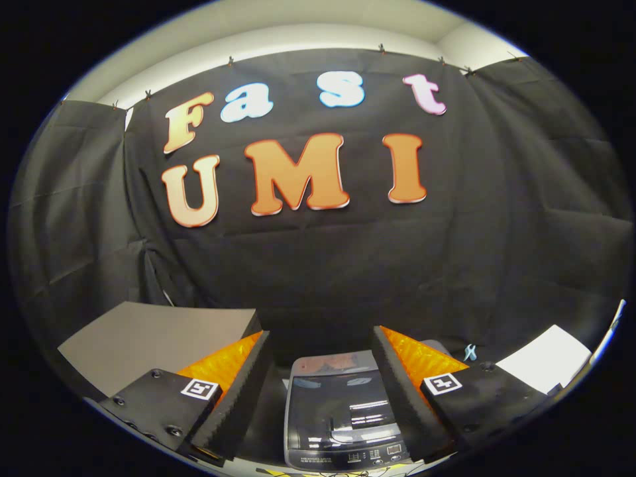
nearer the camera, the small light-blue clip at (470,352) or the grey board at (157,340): grey board
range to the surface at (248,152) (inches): 30.7
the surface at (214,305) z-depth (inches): 39.2
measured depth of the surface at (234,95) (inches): 29.6
